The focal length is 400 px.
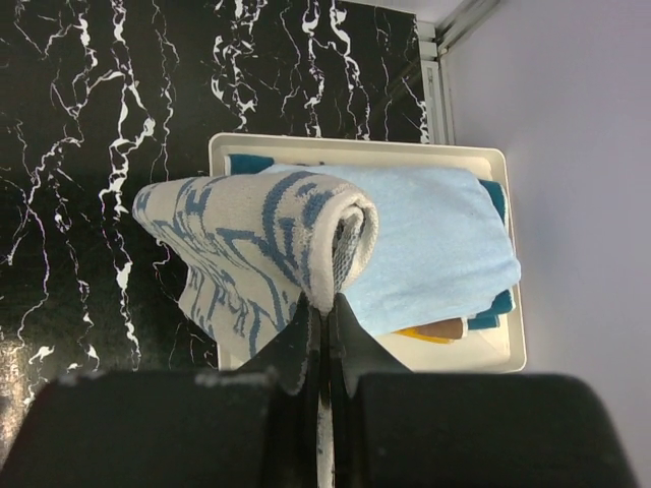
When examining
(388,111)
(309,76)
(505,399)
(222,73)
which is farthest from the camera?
(388,111)

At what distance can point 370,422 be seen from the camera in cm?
3.4

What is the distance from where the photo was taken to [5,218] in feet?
1.249

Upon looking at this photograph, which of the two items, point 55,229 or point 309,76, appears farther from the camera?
point 309,76

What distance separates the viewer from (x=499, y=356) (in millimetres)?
519

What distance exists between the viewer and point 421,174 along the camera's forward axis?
0.448 meters

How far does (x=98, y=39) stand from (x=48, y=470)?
514 millimetres

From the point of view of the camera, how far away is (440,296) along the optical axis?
0.415 meters

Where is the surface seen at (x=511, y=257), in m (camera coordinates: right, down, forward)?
(0.206, 0.011, 0.451)

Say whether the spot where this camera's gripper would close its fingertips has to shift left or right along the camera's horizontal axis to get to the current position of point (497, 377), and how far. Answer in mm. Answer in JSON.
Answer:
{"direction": "right", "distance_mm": 16}

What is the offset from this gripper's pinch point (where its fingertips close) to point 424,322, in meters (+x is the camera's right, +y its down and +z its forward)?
(0.102, 0.059, 0.270)

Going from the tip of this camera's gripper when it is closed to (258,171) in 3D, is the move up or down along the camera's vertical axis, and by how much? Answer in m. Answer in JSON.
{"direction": "up", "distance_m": 0.099}

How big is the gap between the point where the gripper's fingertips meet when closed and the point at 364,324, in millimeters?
254

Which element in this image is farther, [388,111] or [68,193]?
[388,111]

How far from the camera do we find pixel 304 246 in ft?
0.434

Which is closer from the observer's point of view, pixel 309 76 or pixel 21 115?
pixel 21 115

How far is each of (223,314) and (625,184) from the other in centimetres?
39.5

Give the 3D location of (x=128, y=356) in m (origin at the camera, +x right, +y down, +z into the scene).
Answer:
(-0.205, 0.110, 0.404)

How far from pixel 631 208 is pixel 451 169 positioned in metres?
0.183

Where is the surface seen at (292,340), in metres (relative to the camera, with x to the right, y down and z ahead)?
(-0.009, 0.022, 0.095)

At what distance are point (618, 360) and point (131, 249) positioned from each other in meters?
0.513

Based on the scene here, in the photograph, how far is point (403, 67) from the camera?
545 millimetres

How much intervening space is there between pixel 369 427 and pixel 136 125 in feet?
1.543

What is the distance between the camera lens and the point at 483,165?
1.752 feet

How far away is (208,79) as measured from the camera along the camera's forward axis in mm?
457

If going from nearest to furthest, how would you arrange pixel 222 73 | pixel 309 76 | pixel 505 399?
pixel 505 399 < pixel 222 73 < pixel 309 76

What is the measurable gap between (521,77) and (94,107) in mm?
497
